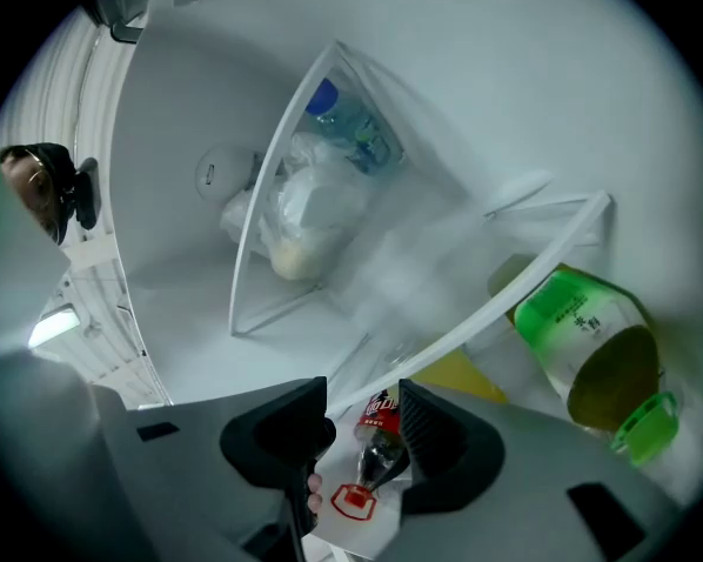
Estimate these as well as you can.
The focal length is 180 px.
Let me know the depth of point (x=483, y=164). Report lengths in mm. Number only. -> 135
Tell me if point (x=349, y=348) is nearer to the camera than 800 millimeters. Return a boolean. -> True
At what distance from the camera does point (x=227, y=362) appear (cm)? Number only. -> 26.1
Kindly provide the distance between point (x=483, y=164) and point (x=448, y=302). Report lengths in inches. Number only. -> 11.1
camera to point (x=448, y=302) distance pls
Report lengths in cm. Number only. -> 34.9
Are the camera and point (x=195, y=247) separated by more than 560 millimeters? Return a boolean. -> False
